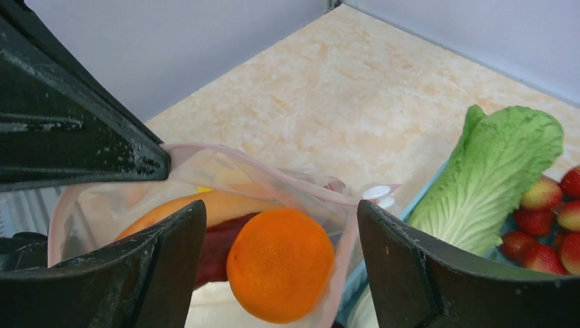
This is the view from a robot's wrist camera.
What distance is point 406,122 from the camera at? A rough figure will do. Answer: 49 cm
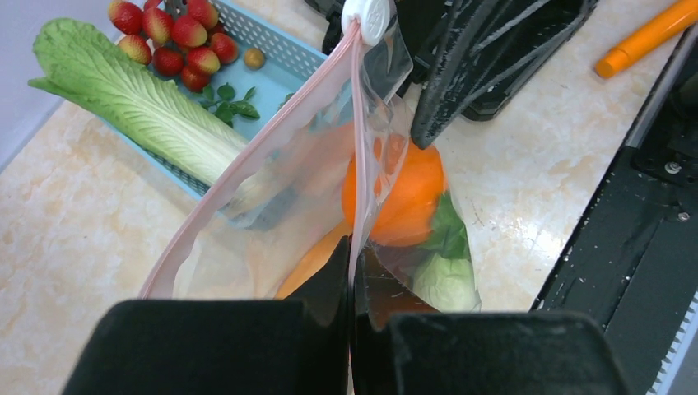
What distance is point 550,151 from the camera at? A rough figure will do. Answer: 41 cm
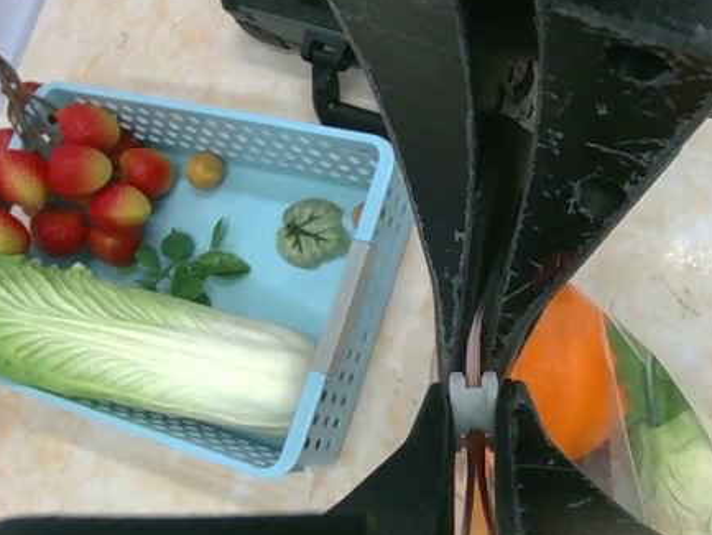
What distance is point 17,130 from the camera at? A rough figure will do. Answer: 55 cm
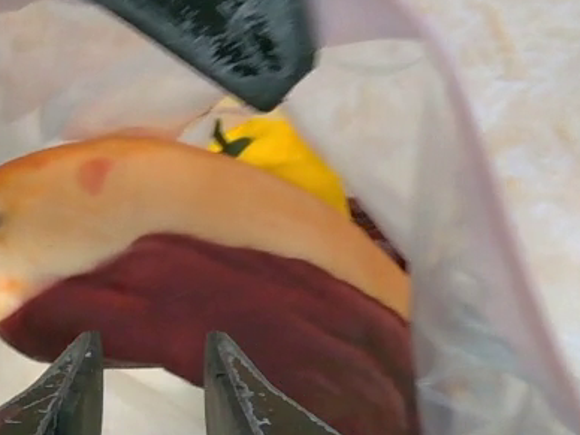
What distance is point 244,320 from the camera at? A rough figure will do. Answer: 20 cm
